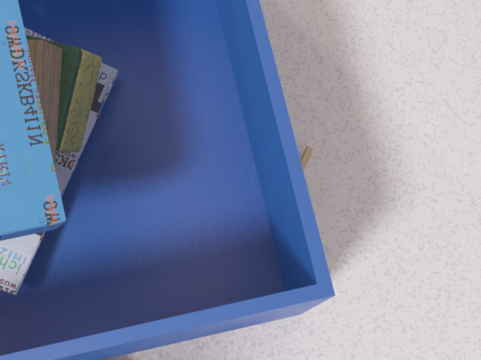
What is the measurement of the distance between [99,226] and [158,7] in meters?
0.174

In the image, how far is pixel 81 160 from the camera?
46.1cm

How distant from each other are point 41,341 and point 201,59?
230 mm

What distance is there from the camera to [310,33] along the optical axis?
0.489m

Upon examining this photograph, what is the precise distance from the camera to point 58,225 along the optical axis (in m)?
0.321

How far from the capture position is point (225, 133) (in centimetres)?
46.5

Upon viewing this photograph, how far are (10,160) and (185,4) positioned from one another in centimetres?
23.6

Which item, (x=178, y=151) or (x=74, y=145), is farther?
(x=178, y=151)

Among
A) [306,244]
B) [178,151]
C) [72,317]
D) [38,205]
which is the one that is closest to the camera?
[306,244]

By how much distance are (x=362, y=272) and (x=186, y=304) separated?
123 millimetres

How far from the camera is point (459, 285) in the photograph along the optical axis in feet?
1.445

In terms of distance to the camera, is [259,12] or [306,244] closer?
[306,244]

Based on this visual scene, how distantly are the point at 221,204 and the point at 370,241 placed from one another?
10.7cm

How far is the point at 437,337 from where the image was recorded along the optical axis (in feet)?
1.417

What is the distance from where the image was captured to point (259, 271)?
440 millimetres

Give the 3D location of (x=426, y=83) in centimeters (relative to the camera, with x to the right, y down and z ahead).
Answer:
(13.9, -7.2, 47.8)

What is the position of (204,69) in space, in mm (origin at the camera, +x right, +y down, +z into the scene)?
(-27, -83, 478)

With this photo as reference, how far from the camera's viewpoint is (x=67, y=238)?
0.446 m

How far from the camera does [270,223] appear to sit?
44.1cm

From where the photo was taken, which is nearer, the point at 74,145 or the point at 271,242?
the point at 74,145

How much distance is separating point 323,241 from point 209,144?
10.7cm

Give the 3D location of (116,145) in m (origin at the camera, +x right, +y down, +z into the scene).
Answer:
(-0.089, -0.025, 0.463)

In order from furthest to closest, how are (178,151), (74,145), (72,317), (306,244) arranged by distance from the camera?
(178,151)
(72,317)
(74,145)
(306,244)
